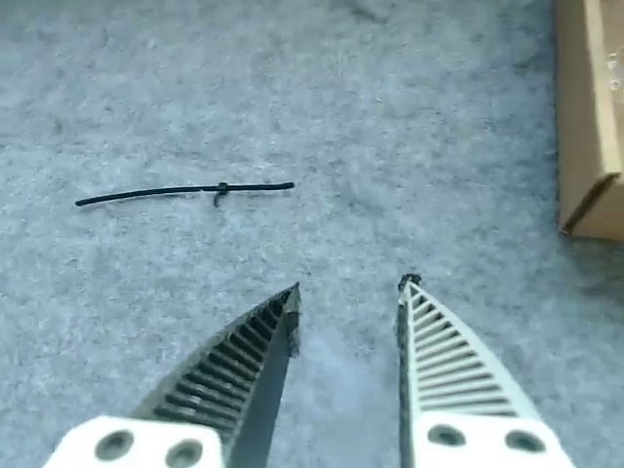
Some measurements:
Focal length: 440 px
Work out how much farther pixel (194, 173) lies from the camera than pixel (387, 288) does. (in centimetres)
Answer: Roughly 4.2 cm farther from the camera.
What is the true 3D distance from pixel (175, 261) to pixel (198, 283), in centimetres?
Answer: roughly 1.7 cm
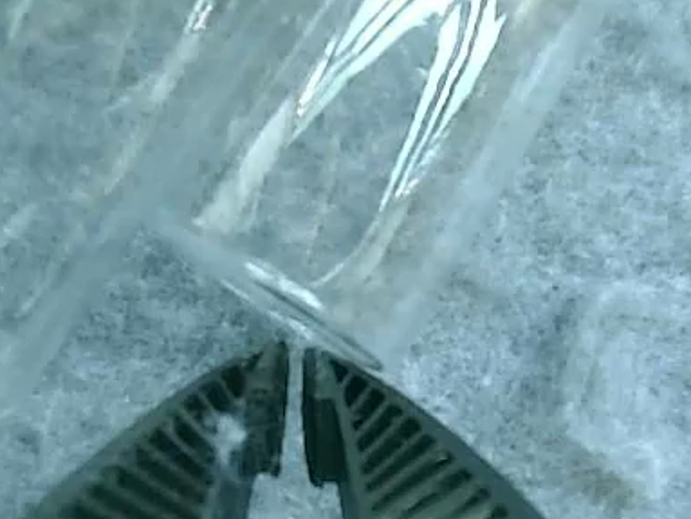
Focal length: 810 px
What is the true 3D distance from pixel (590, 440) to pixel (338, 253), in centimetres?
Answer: roughly 5.3 cm
